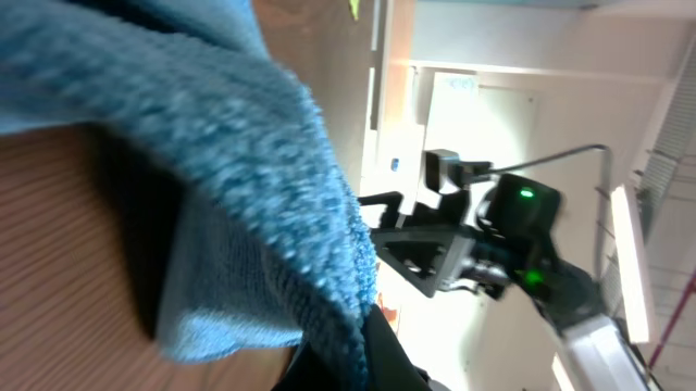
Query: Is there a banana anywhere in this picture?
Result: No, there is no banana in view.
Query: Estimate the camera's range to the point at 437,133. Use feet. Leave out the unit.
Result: 11
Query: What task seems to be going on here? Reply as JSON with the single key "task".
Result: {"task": "handling or folding a piece of fabric"}
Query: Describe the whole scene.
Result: A wrist-mounted view, turned at an angle, looks across a brown surface in an indoor room. Blue material fills much of the left side, close to the camera, with dark gripper parts at the bottom. On the right is a black robot arm with a cable and a green light, with pale walls and bright lights behind it.
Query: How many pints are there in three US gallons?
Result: There are 24 US pints in three US gallons.
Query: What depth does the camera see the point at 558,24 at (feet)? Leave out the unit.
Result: 9
